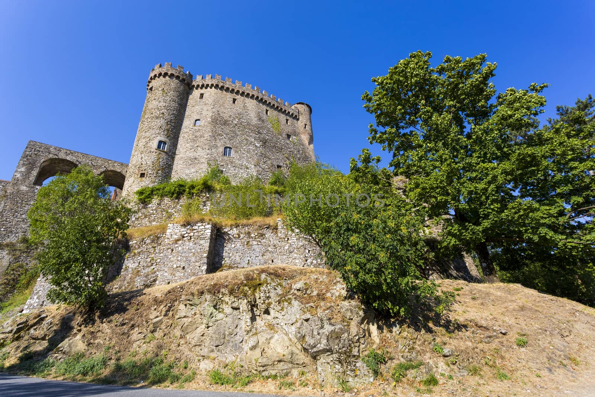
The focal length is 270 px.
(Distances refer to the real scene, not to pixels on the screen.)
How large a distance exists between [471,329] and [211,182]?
1975cm

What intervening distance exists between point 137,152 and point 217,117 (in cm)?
889

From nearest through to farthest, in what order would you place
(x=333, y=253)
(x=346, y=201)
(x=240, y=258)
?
(x=333, y=253) < (x=346, y=201) < (x=240, y=258)

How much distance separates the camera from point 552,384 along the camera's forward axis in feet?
25.1

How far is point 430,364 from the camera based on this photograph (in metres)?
8.75

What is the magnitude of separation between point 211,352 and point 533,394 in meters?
10.2

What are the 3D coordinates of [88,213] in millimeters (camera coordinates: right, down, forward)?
(-11828, 864, 15305)

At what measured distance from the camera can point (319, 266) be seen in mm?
16203

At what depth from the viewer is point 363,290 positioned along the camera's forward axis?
9859mm

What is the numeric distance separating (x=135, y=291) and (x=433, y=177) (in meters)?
15.5

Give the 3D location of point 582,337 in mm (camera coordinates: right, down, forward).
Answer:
(9858, 4810, 9344)

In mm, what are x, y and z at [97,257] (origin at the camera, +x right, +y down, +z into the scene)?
(-9444, 2794, 12766)

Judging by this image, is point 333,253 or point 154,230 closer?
point 333,253

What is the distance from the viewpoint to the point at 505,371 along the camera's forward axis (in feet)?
27.3

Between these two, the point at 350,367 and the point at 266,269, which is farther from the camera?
the point at 266,269

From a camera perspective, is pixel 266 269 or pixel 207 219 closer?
pixel 266 269

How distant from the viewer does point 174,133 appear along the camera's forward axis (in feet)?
92.5

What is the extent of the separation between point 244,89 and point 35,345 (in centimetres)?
3001

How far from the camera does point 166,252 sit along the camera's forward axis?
53.1 feet

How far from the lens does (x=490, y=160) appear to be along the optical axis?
12.6 meters

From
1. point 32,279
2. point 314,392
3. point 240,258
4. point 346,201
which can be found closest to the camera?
point 314,392

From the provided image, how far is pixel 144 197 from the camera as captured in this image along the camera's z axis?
72.2ft

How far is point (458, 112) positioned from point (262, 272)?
44.1 feet
